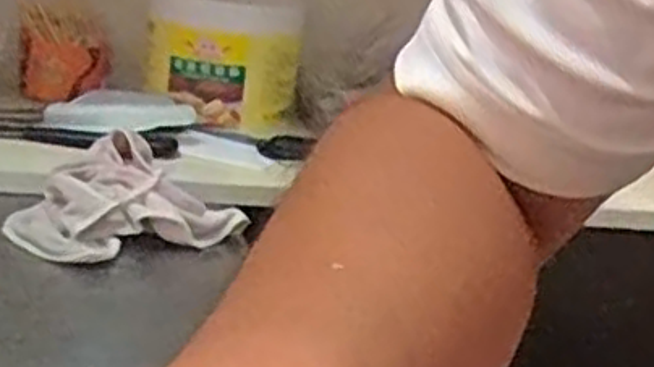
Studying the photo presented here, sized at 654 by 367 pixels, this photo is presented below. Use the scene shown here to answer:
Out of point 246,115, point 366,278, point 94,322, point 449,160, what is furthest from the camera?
point 246,115

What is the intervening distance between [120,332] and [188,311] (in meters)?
0.052

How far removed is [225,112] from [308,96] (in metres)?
0.099

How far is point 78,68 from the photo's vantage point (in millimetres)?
947

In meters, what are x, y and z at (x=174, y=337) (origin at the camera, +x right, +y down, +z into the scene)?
(-0.104, 0.104, 0.670)

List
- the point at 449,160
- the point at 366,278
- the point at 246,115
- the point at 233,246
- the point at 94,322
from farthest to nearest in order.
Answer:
the point at 246,115 > the point at 233,246 > the point at 94,322 > the point at 449,160 > the point at 366,278

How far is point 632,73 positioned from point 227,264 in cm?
43.8

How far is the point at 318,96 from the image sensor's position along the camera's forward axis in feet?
3.190

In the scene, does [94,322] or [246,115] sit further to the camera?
[246,115]

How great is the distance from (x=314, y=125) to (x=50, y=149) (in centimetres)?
28.9

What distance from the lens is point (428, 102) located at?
314mm

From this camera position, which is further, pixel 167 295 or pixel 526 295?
pixel 167 295

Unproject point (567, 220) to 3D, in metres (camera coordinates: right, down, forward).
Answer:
(0.082, 0.013, 0.343)

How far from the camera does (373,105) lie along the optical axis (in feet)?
1.057

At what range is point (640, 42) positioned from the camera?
0.275m

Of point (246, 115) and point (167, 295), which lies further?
point (246, 115)

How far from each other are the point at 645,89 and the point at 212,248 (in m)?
0.424

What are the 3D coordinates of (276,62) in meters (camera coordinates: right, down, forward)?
(-0.047, -0.111, 0.903)

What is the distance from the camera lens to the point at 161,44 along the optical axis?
932 millimetres

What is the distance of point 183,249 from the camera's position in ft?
2.147

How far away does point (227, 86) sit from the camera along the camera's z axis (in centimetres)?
89.1

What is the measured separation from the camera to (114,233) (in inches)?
24.87
